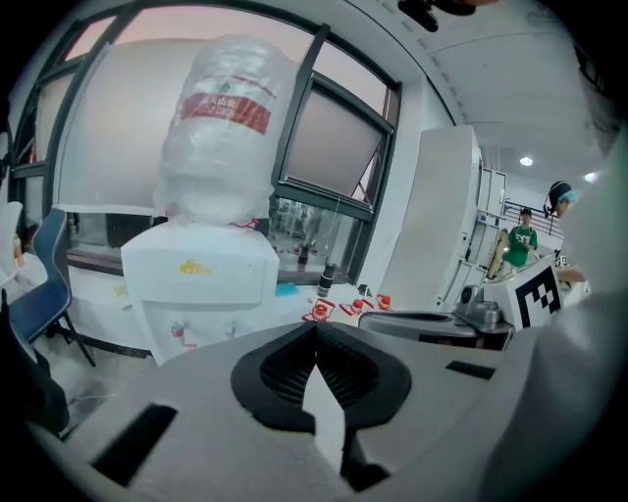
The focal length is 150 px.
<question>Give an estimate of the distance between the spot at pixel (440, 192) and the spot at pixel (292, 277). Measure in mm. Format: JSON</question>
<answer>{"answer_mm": 1262}</answer>
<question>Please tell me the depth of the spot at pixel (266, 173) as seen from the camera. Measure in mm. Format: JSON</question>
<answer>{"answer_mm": 317}</answer>
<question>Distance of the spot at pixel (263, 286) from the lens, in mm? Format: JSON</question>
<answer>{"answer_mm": 290}</answer>
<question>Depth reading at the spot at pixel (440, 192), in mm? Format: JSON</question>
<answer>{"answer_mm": 811}</answer>
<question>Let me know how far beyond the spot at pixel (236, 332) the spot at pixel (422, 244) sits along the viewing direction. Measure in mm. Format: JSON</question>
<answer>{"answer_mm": 587}</answer>
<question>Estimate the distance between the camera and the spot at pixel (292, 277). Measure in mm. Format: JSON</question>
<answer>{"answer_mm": 1150}</answer>
